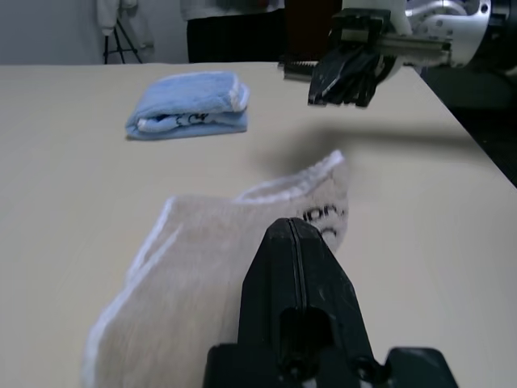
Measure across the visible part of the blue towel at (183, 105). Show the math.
Real size ≈ 14.6 cm
Edge pixels: (135, 109), (247, 100)
Size in pixels = √((247 - 135)² + (109 - 100)²) = 112 px
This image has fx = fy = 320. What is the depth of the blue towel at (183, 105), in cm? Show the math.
Depth = focal length × real size / size in pixels = 320 × 14.6 / 112 = 41.7 cm
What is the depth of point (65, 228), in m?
0.29
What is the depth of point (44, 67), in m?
0.79
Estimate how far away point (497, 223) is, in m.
0.27
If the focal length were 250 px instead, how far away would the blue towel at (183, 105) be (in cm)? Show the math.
Depth = focal length × real size / size in pixels = 250 × 14.6 / 112 = 32.6 cm
